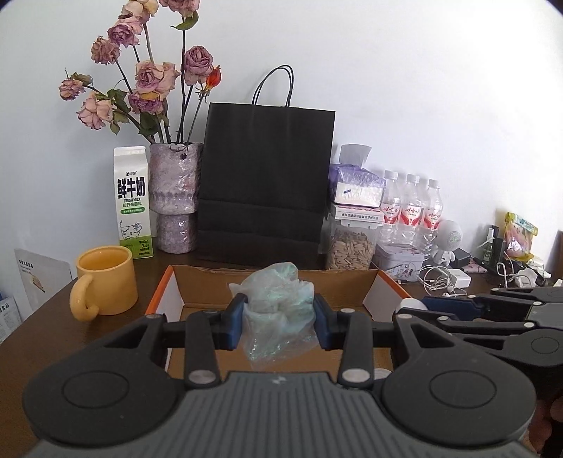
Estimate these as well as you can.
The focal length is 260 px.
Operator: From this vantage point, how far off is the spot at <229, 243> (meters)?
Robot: about 0.536 m
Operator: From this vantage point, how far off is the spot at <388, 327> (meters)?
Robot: about 0.096 m
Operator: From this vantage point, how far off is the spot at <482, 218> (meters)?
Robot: about 0.612 m
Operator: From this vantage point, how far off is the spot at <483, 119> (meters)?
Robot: about 0.523 m
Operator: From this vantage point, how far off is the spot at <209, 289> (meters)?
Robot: about 0.369 m
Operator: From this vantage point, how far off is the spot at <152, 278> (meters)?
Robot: about 0.439 m
